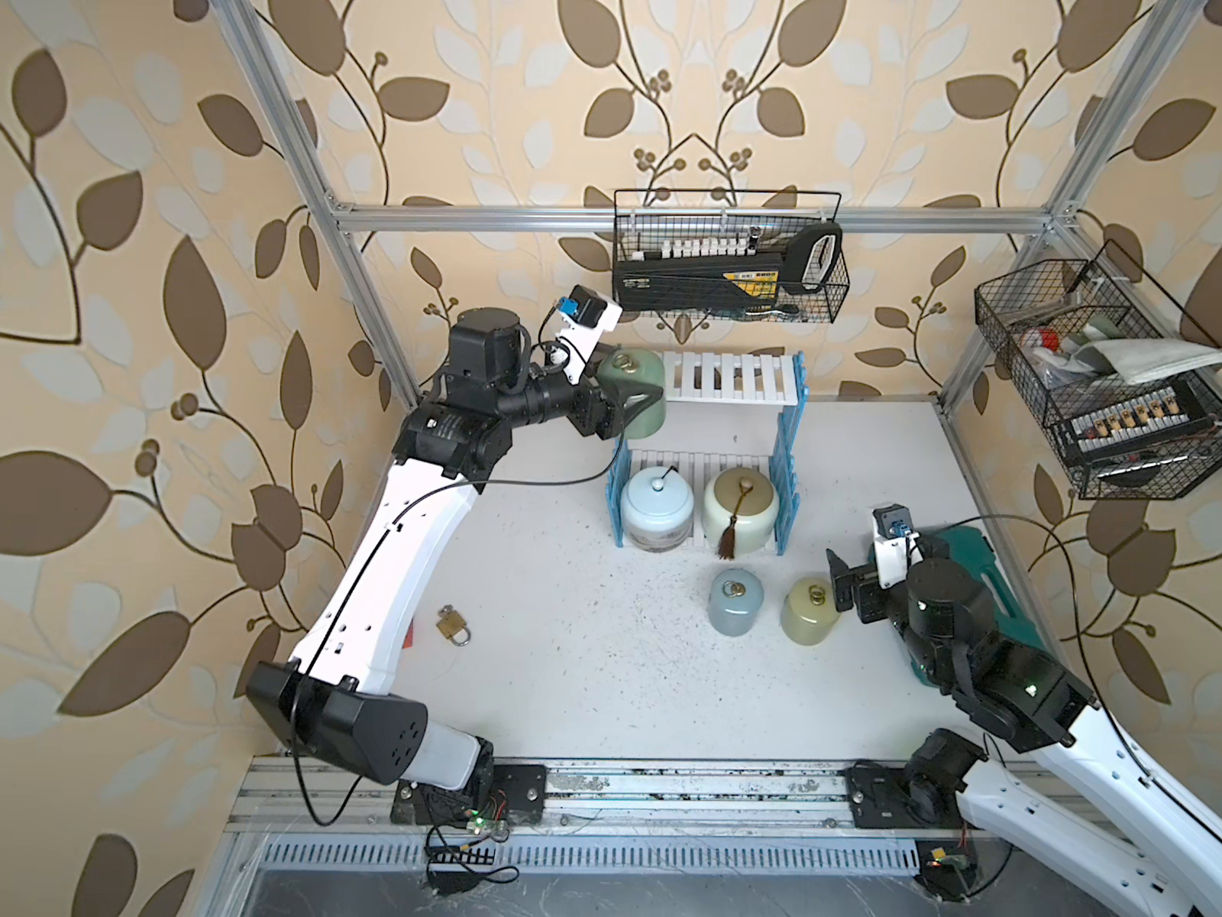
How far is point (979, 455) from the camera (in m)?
1.190
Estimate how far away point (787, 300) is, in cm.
93.9
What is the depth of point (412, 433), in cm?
48.8
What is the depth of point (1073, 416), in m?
0.740
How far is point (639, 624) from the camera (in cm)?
91.5
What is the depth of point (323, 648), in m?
0.413
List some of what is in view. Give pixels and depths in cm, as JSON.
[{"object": "black yellow tool box", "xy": [680, 281], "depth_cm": 84.3}]
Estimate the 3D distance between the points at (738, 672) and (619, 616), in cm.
20.7
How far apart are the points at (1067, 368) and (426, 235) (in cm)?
101.1
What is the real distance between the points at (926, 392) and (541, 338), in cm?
100.5
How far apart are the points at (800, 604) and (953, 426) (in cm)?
66.7
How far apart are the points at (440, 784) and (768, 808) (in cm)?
42.5
